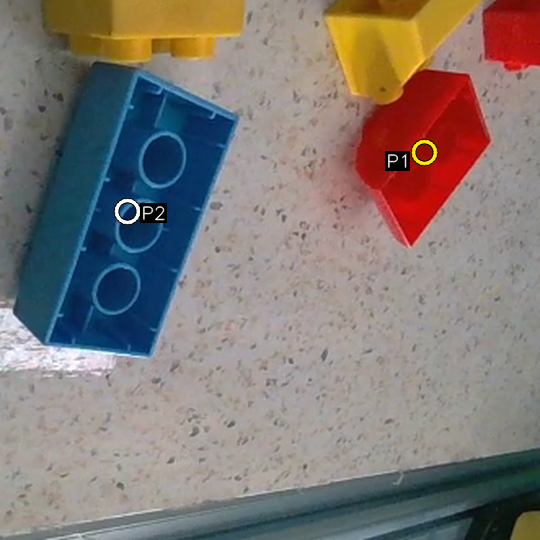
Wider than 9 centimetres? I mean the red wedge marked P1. No.
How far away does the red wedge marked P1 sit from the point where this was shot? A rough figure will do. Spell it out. Twenty centimetres.
